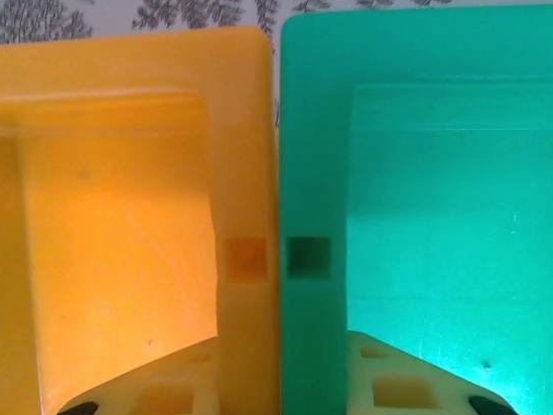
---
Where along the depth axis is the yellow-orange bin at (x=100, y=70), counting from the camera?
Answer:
6.3 cm
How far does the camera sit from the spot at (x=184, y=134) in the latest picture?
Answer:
13.6 cm
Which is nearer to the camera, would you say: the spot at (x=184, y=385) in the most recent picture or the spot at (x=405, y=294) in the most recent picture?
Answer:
the spot at (x=184, y=385) in the most recent picture
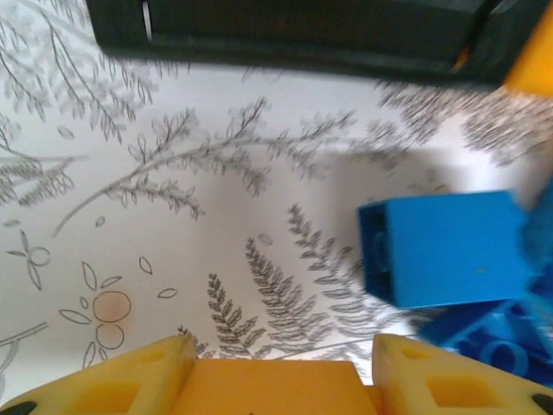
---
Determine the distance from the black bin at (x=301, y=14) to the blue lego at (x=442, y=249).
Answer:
7.6 cm
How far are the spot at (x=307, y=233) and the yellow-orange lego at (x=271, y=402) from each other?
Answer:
7.4 cm
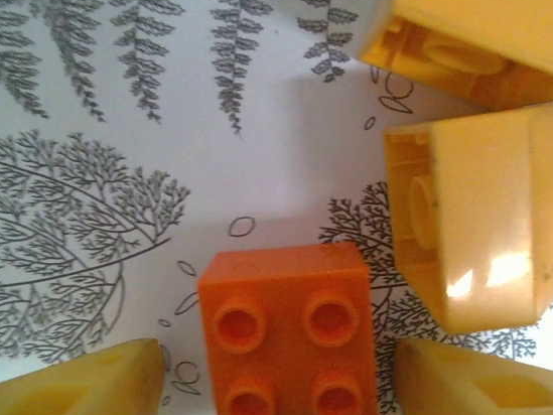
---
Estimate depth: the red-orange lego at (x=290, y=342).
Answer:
7.0 cm
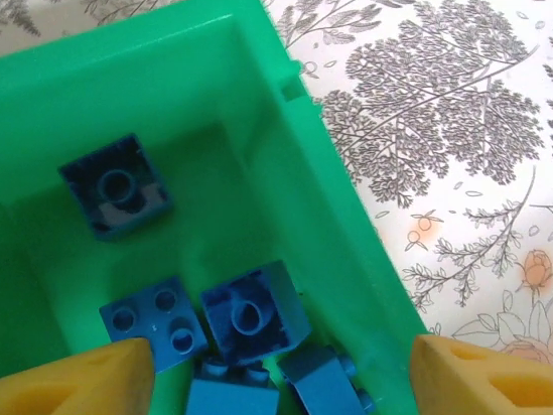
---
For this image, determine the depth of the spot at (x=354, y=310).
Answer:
12.7 cm
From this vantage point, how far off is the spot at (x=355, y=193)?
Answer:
11.0 cm
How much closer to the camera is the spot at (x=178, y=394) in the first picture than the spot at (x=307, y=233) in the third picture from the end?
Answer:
7.5 cm
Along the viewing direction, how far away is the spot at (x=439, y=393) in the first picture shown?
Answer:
6.4 cm
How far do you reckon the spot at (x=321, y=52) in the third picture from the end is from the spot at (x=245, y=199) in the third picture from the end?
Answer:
5.5 cm
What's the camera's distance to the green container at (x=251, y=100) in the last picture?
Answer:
12.8 cm
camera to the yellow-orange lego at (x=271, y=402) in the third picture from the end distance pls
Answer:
7.3 cm
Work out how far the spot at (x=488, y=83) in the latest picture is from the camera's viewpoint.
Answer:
21.5 cm
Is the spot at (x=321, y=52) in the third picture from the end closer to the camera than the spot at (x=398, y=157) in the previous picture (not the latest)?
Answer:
nope
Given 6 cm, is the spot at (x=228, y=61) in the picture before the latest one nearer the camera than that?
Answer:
nope
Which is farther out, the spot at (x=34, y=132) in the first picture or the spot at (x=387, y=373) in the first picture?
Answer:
the spot at (x=34, y=132) in the first picture
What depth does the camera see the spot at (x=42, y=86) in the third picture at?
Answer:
8.5 cm
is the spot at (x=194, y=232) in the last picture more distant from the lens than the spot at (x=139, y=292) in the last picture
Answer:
yep
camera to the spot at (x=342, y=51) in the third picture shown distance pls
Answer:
8.1 cm
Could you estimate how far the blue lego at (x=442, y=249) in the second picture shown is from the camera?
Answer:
11.1 cm
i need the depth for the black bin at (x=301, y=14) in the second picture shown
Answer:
10.7 cm
